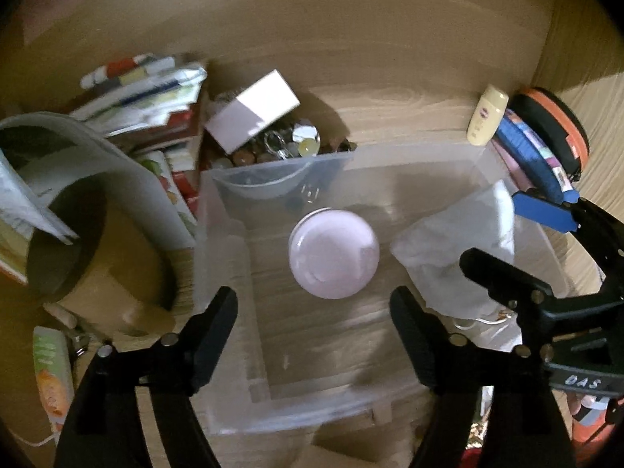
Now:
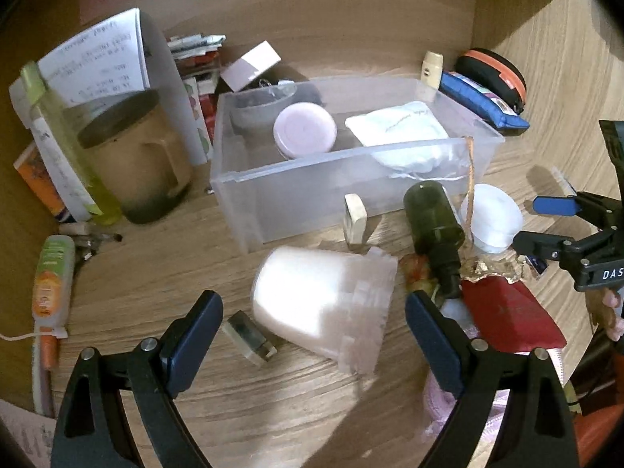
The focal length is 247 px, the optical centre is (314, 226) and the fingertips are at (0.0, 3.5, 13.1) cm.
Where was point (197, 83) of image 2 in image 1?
[167, 157]
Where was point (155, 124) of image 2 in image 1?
[109, 267]
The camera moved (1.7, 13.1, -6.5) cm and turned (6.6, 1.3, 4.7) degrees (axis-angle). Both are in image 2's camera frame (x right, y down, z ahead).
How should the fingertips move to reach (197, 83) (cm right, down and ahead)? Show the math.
Match in image 1: (167, 157)
Lens distortion: too large to triangulate
Estimated depth ≈ 21.1 cm
Right of the camera ≈ -12.5 cm
Down from the camera ≈ -15.4 cm
Offset = (right, down, depth) − fingertips = (-12.5, -15.4, 21.1) − (0.0, 3.5, 13.1) = (-12.5, -18.9, 8.0) cm
Between the fingers? no
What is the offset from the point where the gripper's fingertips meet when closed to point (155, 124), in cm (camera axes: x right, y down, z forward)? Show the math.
Match in image 1: (109, 267)
Lens distortion: too large to triangulate
Estimated depth ≈ 16.3 cm
Right of the camera ≈ -13.3 cm
Down from the camera ≈ -8.6 cm
Offset = (right, down, depth) − fingertips = (-13.3, -8.6, 16.3) − (0.0, 3.5, 13.1) = (-13.3, -12.1, 3.2) cm
Between the fingers? no
